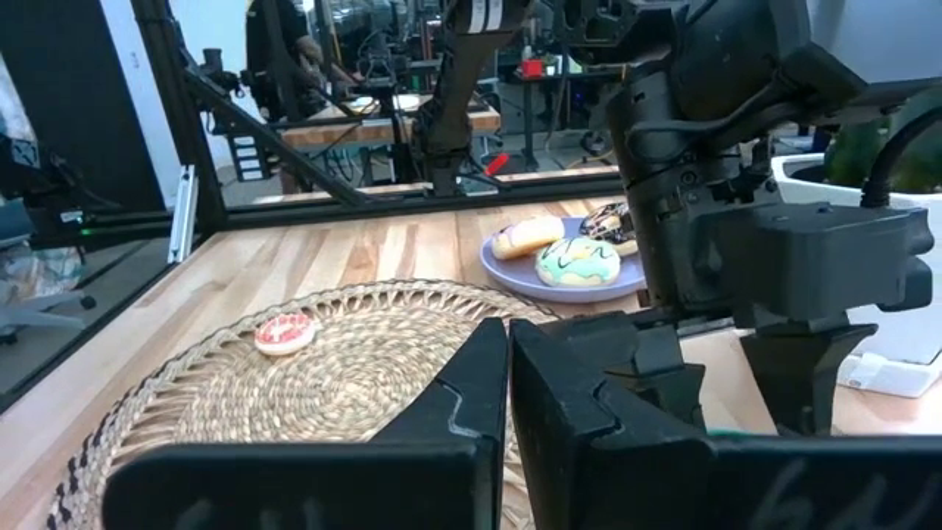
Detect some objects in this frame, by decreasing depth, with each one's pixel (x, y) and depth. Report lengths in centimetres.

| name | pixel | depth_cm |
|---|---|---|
| donut | [526, 237] | 52.1 |
| purple plate | [520, 276] | 50.1 |
| donut | [585, 261] | 47.0 |
| round woven placemat | [379, 346] | 40.8 |
| donut | [283, 334] | 40.5 |
| green plant | [850, 159] | 31.4 |

